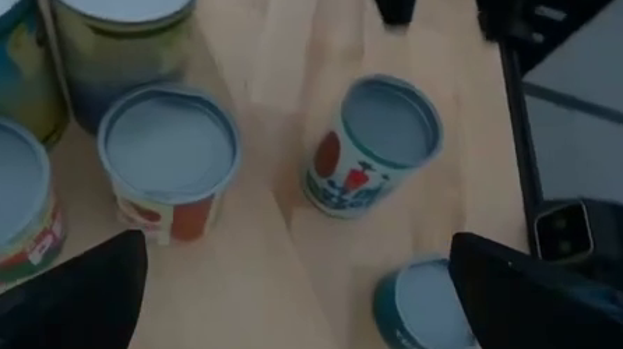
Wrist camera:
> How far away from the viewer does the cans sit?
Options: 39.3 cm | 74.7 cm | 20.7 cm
20.7 cm
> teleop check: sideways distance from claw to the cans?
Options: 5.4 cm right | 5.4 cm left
5.4 cm left
